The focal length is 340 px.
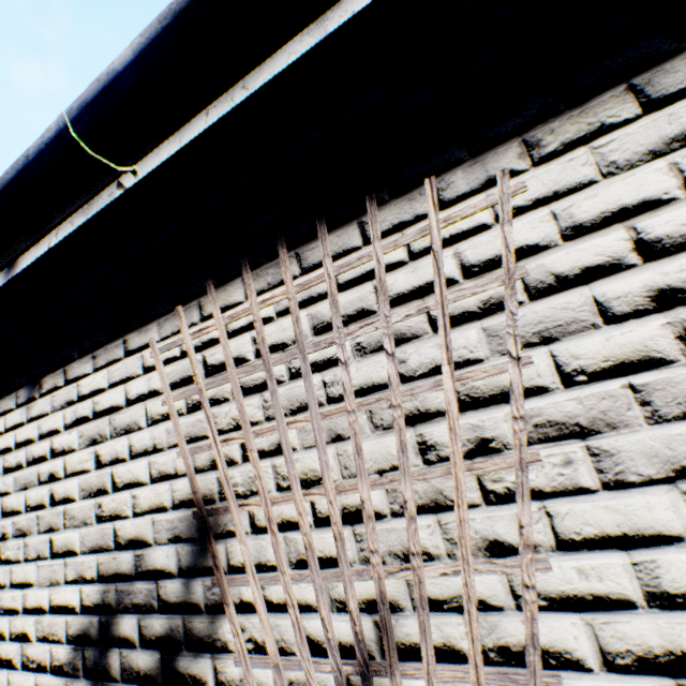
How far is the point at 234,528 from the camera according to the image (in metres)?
1.21

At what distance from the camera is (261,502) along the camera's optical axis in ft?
3.78

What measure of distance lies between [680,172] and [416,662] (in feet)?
4.46

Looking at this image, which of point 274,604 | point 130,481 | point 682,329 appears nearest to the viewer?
point 682,329

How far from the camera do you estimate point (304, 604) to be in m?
1.05

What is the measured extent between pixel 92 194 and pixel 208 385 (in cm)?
104

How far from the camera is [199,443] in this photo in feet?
4.39

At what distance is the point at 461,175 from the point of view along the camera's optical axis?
102cm

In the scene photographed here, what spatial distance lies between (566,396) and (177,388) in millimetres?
1377

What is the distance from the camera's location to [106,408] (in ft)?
5.36

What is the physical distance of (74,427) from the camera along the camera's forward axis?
173 cm

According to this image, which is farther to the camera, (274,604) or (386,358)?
(274,604)

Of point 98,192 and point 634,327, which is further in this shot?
point 98,192

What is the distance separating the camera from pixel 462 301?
38.2 inches

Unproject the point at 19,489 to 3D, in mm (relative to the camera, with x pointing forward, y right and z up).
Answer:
(1878, -1769, -801)

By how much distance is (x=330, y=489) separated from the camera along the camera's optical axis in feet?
3.40

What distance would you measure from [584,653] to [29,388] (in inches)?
106

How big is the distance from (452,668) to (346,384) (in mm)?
748

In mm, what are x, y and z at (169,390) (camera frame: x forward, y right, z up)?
(1422, -718, -198)

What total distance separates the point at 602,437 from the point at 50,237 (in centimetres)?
249

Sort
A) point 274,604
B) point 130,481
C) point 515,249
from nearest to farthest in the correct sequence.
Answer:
point 515,249 < point 274,604 < point 130,481

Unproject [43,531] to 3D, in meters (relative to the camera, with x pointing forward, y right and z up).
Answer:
(1.72, -1.50, -0.94)

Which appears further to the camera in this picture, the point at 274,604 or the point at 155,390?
the point at 155,390
